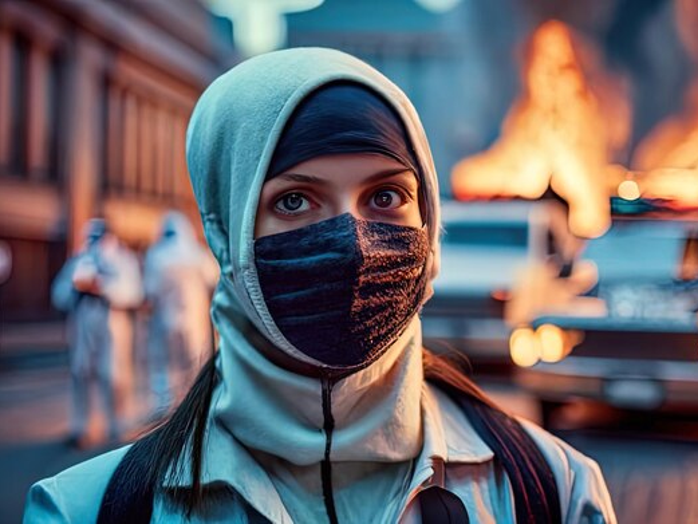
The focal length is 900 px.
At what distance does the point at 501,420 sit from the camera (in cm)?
149

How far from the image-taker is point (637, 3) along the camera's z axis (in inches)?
874

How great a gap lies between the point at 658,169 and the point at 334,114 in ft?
65.4

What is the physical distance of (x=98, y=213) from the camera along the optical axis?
17.3 metres

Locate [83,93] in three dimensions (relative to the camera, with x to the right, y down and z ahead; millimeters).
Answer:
(-5038, -3208, 17301)

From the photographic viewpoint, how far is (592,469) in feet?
4.77

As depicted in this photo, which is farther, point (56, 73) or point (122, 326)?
point (56, 73)

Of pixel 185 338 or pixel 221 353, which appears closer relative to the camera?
pixel 221 353

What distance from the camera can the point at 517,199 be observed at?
11958 mm

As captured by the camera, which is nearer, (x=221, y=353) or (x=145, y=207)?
(x=221, y=353)

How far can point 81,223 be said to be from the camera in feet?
55.3

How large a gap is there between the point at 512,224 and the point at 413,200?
32.9 ft

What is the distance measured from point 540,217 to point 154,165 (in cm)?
1170

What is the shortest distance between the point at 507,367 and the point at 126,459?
359 inches

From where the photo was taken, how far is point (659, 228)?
790 centimetres

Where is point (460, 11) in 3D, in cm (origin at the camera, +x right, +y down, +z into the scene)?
(313, -705, 2533)

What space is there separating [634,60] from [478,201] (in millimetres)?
13225

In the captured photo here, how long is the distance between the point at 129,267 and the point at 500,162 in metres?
16.3

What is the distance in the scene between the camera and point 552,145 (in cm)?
2072

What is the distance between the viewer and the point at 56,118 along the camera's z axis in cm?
1668

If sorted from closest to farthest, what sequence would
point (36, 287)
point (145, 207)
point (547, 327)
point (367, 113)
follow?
point (367, 113), point (547, 327), point (36, 287), point (145, 207)

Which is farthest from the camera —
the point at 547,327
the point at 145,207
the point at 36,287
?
the point at 145,207

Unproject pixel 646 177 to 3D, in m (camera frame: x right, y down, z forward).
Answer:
(4.91, -1.39, 14.76)
